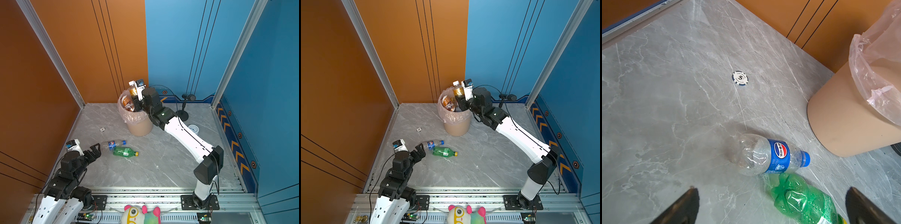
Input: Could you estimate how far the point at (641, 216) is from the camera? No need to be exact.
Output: About 8 in.
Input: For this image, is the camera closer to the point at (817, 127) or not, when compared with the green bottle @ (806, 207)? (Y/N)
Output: N
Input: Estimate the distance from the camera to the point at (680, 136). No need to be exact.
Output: I'd say 11 in.
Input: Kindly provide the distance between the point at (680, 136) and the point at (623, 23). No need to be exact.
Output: Approximately 12 in.
